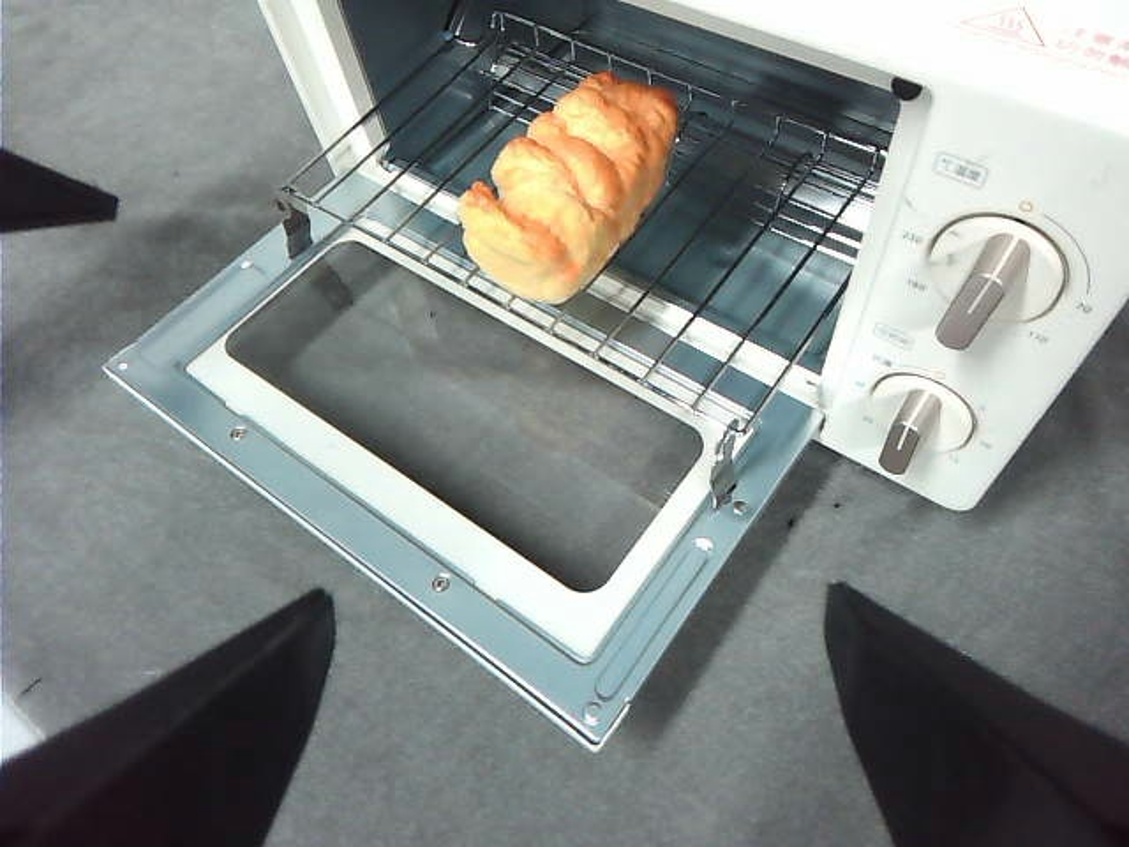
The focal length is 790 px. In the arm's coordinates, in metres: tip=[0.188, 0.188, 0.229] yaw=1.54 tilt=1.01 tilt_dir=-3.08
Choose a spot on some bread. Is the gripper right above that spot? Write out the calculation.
Bread: pixel (577, 180)
Spot straight below the gripper: (656, 842)
Error right in the picture ≈ -0.015 m
Error up in the picture ≈ 0.214 m
Picture right, in the arm's axes = (cos(yaw), sin(yaw)) = (cos(1.54), sin(1.54)) = (0.031, 1.000)
Picture up, in the arm's axes = (-sin(yaw), cos(yaw)) = (-1.000, 0.031)
Move = error right × picture right + error up × picture up = -0.015 × (0.031, 1.000) + 0.214 × (-1.000, 0.031) = (-0.214, -0.008) m
New position = tip + move = (0.188, 0.188) + (-0.214, -0.008) = (-0.026, 0.180) m
Distance to move = √((-0.214)² + (-0.008)²) = 0.214 m
Lined up (within 0.02 m)? 0.214 ≥ 0.02, so no
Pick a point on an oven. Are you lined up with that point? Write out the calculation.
Oven: pixel (872, 265)
Spot straight below the gripper: (656, 842)
Error right in the picture ≈ 0.083 m
Error up in the picture ≈ 0.144 m
Picture right, in the arm's axes = (cos(yaw), sin(yaw)) = (cos(1.54), sin(1.54)) = (0.031, 1.000)
Picture up, in the arm's axes = (-sin(yaw), cos(yaw)) = (-1.000, 0.031)
Move = error right × picture right + error up × picture up = 0.083 × (0.031, 1.000) + 0.144 × (-1.000, 0.031) = (-0.141, 0.087) m
New position = tip + move = (0.188, 0.188) + (-0.141, 0.087) = (0.047, 0.275) m
Distance to move = √((-0.141)² + 0.087²) = 0.166 m
Lined up (within 0.02 m)? 0.166 ≥ 0.02, so no
